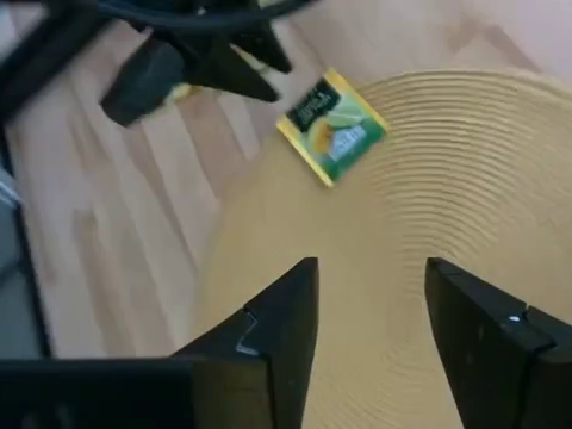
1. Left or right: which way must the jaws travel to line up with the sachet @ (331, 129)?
Left, as far as I can tell.
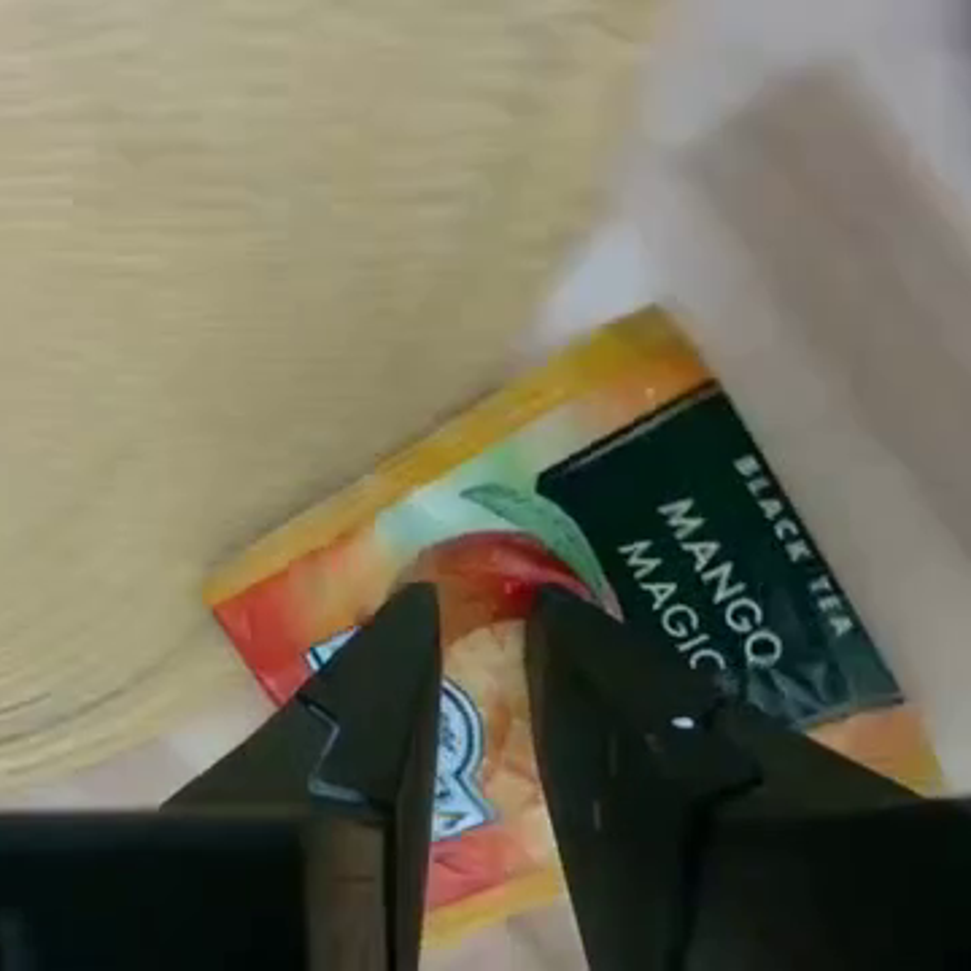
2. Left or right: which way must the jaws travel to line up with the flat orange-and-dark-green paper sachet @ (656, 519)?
Right, as far as I can tell.
